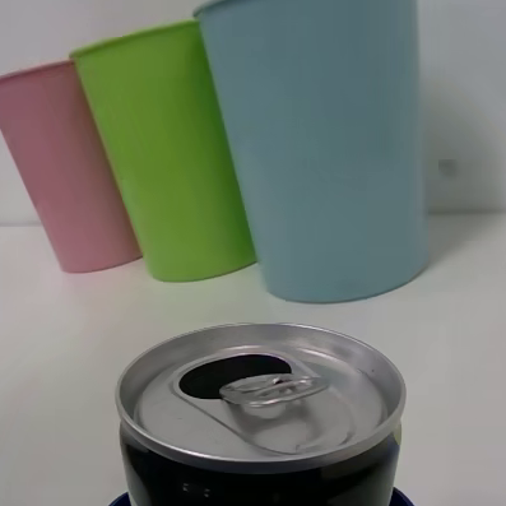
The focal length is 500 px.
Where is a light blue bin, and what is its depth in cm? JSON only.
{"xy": [321, 102], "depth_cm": 32.7}
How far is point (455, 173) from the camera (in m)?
0.51
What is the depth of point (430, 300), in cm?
37.1
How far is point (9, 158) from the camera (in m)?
0.86
